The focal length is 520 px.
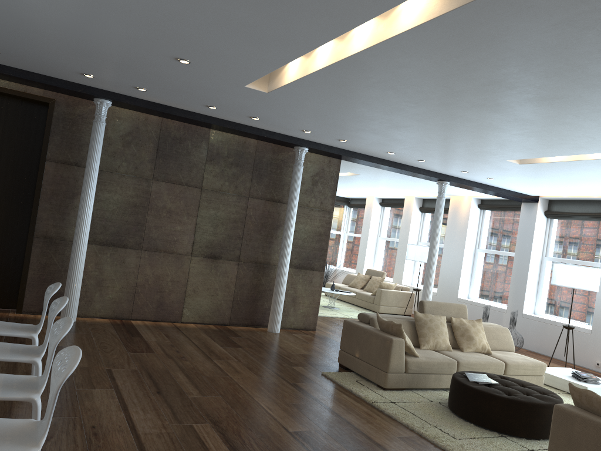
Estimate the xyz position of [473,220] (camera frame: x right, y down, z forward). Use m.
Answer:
(3.99, -0.12, 12.01)

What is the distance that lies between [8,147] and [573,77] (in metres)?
6.49

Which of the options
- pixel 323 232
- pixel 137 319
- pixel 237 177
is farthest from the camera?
pixel 323 232

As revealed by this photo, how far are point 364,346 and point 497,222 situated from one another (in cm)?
691

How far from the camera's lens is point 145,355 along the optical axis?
18.5 feet

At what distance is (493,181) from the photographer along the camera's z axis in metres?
9.25

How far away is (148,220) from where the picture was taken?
24.2 ft

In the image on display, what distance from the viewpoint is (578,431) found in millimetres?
3651

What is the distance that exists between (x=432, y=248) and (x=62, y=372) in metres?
7.88

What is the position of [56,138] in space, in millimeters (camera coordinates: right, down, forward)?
(-3187, -1129, 6786)

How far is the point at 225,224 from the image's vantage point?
7.89 m

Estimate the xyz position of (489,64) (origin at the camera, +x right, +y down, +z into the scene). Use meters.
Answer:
(1.40, -1.19, 3.86)

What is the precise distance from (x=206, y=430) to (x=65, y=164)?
4472 millimetres

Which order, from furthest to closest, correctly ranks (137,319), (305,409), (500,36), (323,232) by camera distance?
(323,232) > (137,319) > (305,409) > (500,36)

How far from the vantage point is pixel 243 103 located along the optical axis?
6240mm

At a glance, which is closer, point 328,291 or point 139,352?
point 139,352

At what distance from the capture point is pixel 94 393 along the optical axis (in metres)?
4.28

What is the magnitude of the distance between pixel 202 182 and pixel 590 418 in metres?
5.71

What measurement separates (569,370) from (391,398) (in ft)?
12.2

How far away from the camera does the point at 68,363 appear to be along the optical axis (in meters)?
2.35

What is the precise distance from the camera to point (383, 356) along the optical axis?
5.68 m

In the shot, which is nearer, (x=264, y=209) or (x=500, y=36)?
(x=500, y=36)

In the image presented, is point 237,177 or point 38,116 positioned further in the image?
point 237,177
